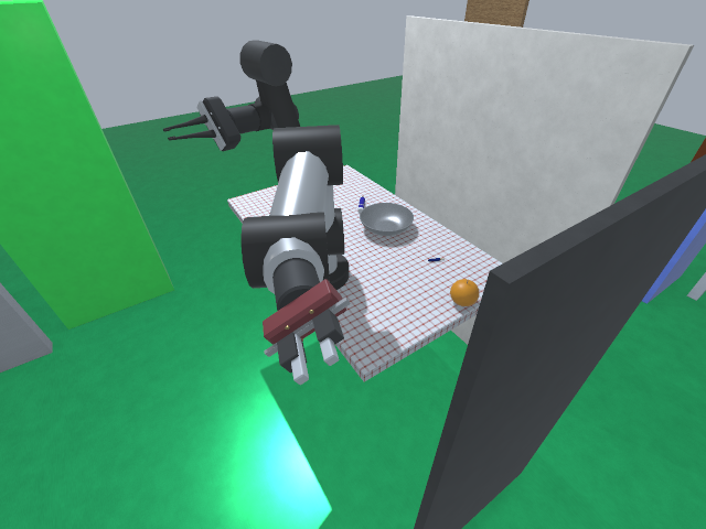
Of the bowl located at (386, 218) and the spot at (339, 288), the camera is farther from the bowl located at (386, 218).
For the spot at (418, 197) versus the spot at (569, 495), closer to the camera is the spot at (569, 495).
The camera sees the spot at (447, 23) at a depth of 45 inches.
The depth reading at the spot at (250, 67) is 30 inches.
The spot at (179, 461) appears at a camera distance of 51 inches.
